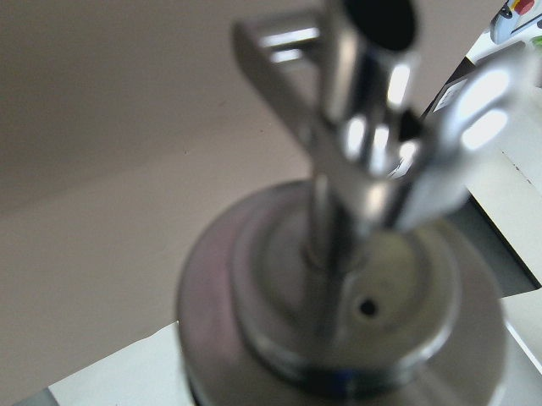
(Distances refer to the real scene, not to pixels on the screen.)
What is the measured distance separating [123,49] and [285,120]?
0.647 ft

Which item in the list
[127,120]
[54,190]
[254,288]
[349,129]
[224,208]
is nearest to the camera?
[349,129]

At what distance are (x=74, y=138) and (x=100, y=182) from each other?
0.07 m

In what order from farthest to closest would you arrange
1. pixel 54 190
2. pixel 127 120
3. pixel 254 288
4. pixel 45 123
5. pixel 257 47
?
1. pixel 54 190
2. pixel 127 120
3. pixel 45 123
4. pixel 254 288
5. pixel 257 47

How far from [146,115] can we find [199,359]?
23.6 centimetres

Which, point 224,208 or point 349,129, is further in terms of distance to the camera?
point 224,208

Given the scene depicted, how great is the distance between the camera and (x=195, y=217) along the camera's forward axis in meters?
0.57

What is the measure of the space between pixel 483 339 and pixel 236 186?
41.0cm

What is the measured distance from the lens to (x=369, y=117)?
101mm

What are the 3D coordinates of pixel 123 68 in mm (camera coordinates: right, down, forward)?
(-109, -97, 286)

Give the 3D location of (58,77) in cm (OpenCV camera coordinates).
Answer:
(-14.4, -8.4, 26.4)

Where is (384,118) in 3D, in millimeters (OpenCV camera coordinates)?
(30, -22, 103)

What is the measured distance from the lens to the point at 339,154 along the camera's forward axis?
10.8 centimetres

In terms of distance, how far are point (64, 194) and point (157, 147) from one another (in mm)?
98

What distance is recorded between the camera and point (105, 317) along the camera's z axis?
73.5cm

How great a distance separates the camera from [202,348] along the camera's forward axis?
16.8cm

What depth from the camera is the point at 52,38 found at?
240 mm

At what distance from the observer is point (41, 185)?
0.35 metres

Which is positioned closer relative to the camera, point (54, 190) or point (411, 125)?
point (411, 125)

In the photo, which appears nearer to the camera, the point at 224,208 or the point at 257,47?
the point at 257,47

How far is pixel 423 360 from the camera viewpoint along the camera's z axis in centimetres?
16.1

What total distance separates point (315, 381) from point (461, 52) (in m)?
0.55

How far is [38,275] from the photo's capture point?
0.47 metres
